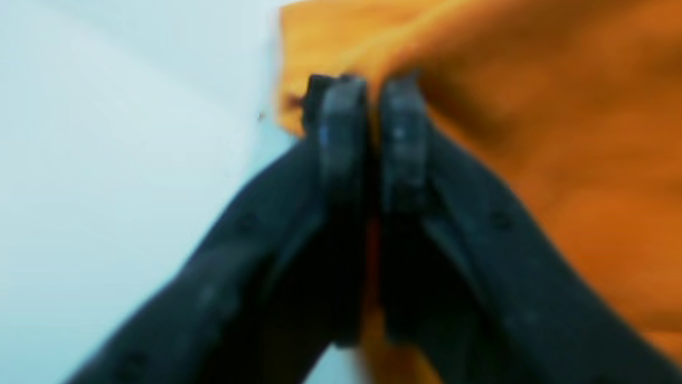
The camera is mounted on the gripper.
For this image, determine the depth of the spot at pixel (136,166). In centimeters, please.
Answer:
21.4
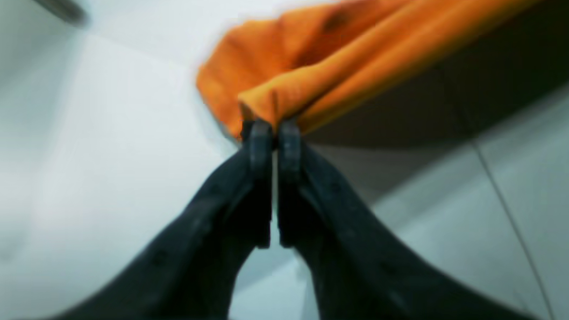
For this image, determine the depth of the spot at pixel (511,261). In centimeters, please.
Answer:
24.9
